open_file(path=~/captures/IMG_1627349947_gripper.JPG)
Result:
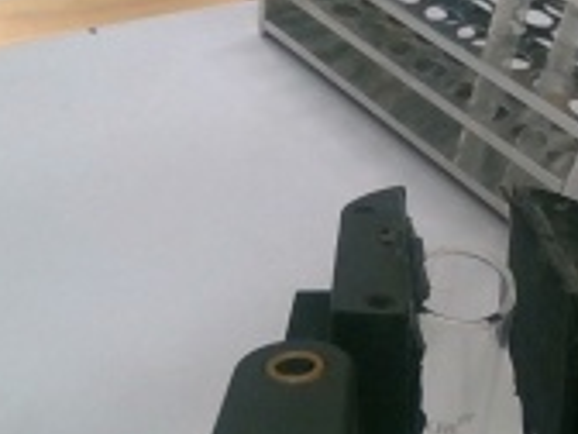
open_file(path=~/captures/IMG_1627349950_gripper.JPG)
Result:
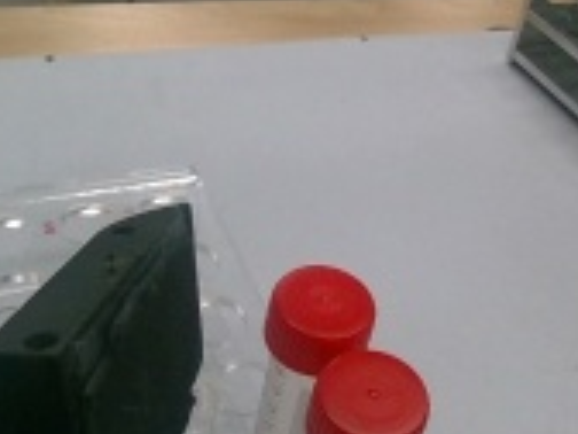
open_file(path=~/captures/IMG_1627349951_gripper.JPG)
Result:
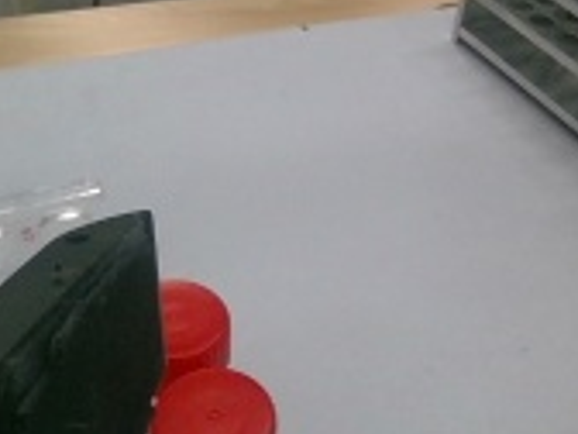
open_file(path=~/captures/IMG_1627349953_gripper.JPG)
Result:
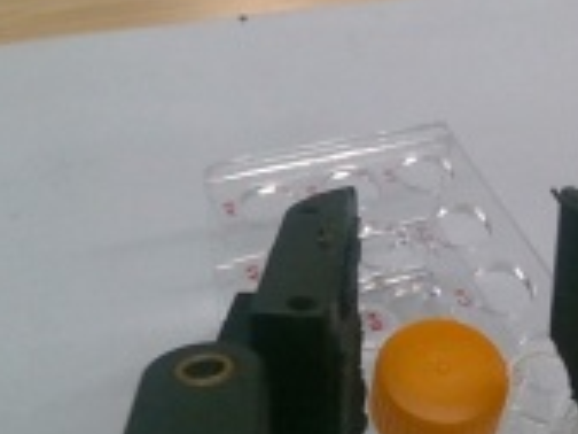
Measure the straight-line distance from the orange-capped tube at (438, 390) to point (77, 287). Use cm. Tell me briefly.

approx 21.5 cm

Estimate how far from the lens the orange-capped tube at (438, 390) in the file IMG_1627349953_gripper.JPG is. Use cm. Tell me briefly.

Roughly 9.4 cm.

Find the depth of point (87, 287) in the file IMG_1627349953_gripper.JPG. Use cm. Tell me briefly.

Somewhere near 28.6 cm.

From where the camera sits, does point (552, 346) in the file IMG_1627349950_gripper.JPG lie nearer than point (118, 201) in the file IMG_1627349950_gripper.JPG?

no

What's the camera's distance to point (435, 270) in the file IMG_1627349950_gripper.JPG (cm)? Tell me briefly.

Roughly 34.2 cm.

